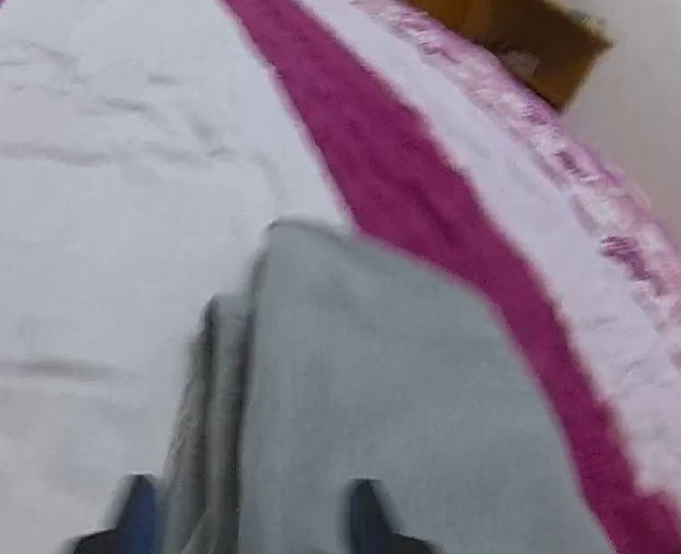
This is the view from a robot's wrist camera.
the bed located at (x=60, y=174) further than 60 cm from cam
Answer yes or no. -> No
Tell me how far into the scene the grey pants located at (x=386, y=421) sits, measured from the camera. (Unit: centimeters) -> 17.6 cm
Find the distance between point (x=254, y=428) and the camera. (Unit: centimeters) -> 15.4 cm
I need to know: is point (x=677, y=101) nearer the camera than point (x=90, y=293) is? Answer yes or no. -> No
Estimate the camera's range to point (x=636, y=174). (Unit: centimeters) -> 189.0 cm
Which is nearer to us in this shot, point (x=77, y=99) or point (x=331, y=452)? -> Point (x=331, y=452)
